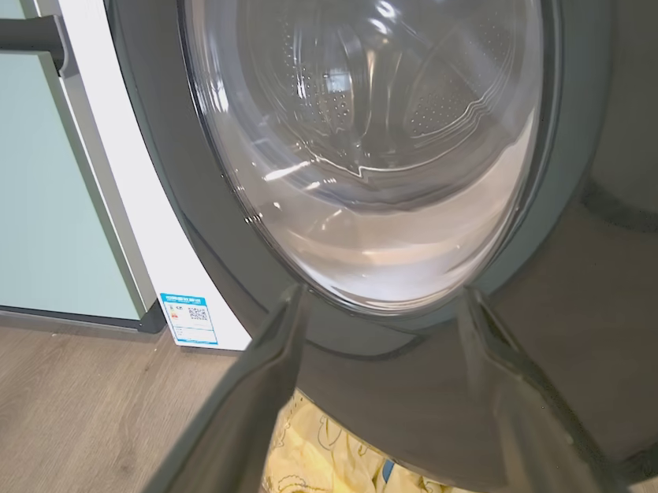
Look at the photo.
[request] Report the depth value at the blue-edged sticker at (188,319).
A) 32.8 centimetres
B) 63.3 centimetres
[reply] B) 63.3 centimetres
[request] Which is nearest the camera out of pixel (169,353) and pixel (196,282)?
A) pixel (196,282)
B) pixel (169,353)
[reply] A) pixel (196,282)
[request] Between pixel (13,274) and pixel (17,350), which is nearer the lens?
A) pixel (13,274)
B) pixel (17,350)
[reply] A) pixel (13,274)
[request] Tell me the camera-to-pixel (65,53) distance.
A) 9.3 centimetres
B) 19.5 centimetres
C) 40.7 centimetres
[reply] C) 40.7 centimetres
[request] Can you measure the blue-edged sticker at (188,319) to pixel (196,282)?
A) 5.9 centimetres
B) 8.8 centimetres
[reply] B) 8.8 centimetres
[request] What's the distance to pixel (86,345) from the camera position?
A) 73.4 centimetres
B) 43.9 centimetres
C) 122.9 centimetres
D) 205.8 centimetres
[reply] A) 73.4 centimetres
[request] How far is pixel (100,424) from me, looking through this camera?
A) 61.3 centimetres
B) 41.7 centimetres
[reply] A) 61.3 centimetres
